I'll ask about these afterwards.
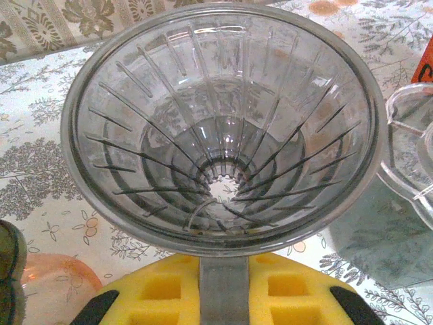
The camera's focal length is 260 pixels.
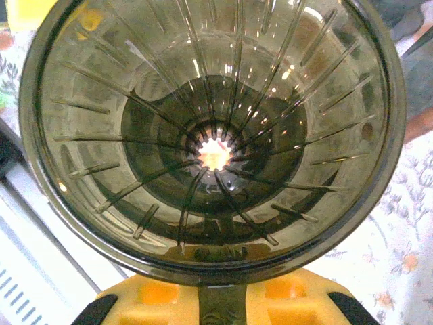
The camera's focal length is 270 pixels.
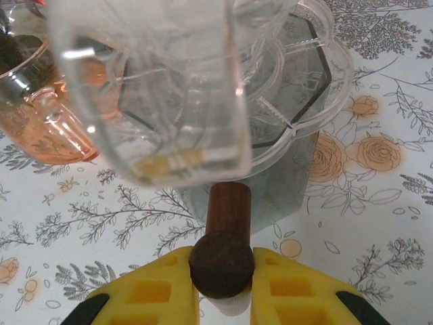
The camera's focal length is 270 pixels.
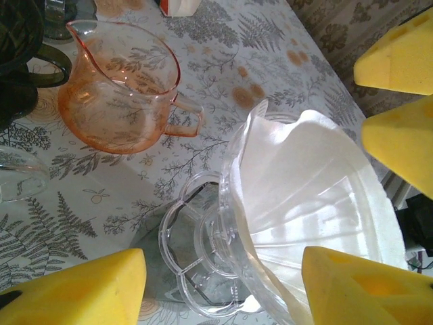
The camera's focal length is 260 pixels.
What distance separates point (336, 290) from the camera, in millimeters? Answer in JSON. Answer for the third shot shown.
{"estimate_mm": 64}
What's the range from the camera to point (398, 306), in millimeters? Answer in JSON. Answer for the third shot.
{"estimate_mm": 141}
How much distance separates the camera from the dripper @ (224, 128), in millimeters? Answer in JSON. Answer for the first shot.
{"estimate_mm": 144}
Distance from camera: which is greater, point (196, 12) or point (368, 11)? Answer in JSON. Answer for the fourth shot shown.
{"estimate": "point (368, 11)"}
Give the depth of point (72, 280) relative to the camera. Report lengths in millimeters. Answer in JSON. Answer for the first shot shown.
{"estimate_mm": 196}
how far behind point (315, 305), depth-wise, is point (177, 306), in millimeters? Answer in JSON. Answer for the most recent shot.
{"estimate_mm": 153}
